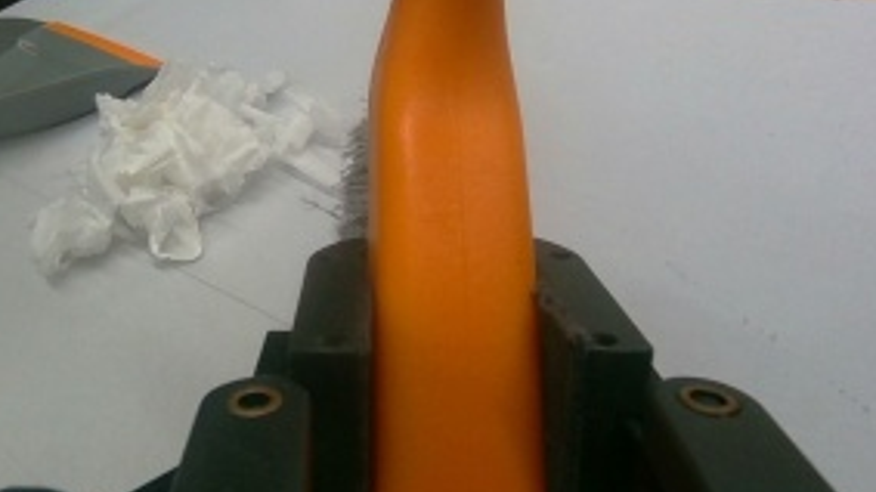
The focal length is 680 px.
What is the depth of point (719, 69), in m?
0.314
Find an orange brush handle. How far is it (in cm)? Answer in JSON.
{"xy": [459, 459], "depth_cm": 8.2}
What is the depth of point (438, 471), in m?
0.081
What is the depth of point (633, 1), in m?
0.377
